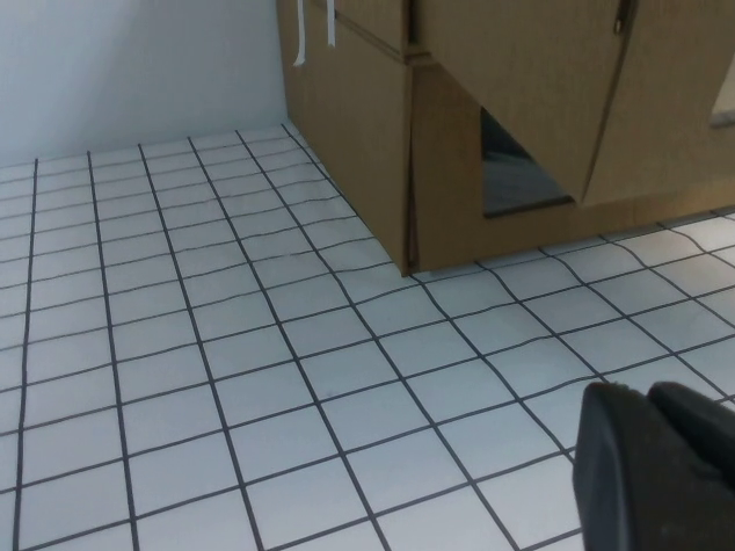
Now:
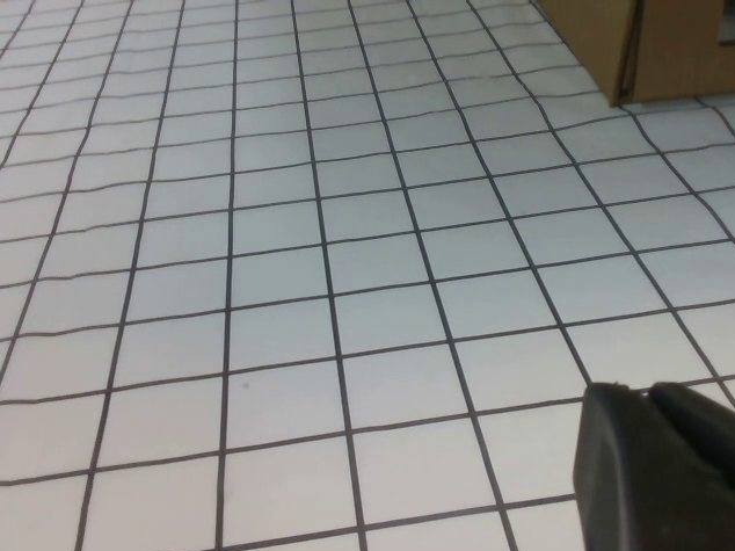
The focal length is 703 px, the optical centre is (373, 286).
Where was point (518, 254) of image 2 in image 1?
[328, 441]
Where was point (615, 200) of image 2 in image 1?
[413, 371]
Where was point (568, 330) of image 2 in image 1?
[379, 520]
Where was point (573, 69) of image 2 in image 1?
[367, 241]
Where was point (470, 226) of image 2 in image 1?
[279, 416]
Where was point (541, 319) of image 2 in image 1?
[354, 513]
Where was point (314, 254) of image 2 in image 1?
[115, 471]
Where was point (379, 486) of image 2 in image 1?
out of view
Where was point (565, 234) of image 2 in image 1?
[370, 413]
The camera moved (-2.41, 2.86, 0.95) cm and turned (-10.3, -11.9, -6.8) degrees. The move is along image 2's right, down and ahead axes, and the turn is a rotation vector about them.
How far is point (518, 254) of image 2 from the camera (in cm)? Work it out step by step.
In image 1: (328, 441)
Lens distortion: small
With the camera's turn undone = (328, 441) rotated by (10.3, 11.9, 6.8) degrees = (464, 315)
Parallax in y = 315 - 254 = 61 px
Pixels from centre = 315 - 286 = 29 px
Depth = (focal length * move down - pixels from centre * move ahead) / parallax = (703 * 2.86 - 29 * 0.95) / 61 = (2010.58 - 27.55) / 61 = 1983.03 / 61 = 32.5 cm
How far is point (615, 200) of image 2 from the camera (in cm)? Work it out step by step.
In image 1: (413, 371)
Lens distortion: small
With the camera's turn undone = (413, 371) rotated by (10.3, 11.9, 6.8) degrees = (560, 258)
Parallax in y = 258 - 200 = 58 px
Pixels from centre = 258 - 286 = -28 px
Depth = (focal length * move down - pixels from centre * move ahead) / parallax = (703 * 2.86 - (-28) * 0.95) / 58 = (2010.58 - (-26.6)) / 58 = 2037.18 / 58 = 35.1 cm
